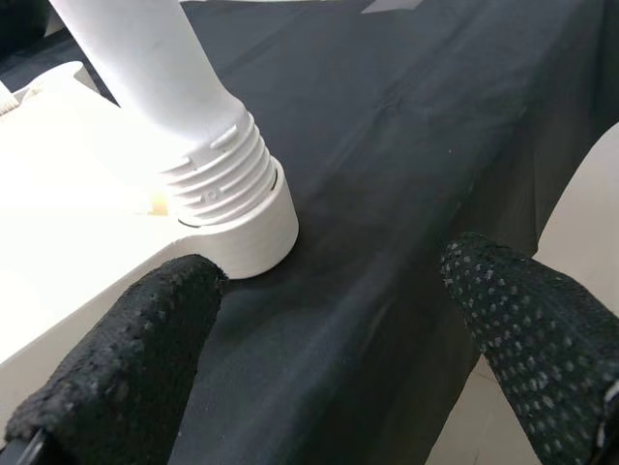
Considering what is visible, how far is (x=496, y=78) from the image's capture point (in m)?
0.276

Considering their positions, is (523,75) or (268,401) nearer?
(268,401)

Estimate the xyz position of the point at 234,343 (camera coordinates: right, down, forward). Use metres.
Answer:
(-0.036, 0.052, 0.181)

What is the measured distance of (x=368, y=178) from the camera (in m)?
0.236

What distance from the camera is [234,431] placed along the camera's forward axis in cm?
15.4

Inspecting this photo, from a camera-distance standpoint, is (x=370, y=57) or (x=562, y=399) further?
(x=370, y=57)

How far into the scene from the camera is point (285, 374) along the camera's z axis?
0.166m

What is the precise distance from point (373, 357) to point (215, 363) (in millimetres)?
71

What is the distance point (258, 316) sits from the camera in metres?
0.188

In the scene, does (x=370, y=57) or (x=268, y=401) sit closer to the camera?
(x=268, y=401)

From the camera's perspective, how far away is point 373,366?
6.78 inches

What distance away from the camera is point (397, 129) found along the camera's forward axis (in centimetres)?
26.2

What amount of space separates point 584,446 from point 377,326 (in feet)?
0.388

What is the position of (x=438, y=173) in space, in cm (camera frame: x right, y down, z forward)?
(7.2, -3.3, 22.6)

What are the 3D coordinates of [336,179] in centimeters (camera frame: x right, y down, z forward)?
(1.4, -3.2, 24.4)

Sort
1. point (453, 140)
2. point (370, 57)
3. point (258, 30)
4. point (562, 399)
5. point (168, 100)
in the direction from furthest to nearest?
point (258, 30)
point (370, 57)
point (453, 140)
point (168, 100)
point (562, 399)

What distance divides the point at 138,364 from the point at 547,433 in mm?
69

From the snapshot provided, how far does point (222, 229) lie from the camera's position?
182 mm

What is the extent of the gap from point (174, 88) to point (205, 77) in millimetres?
14

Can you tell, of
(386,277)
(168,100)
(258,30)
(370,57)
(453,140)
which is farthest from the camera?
(258,30)

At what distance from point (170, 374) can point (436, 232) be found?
163mm

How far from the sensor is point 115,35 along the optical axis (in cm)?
13.0

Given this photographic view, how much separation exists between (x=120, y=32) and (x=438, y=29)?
0.300 metres
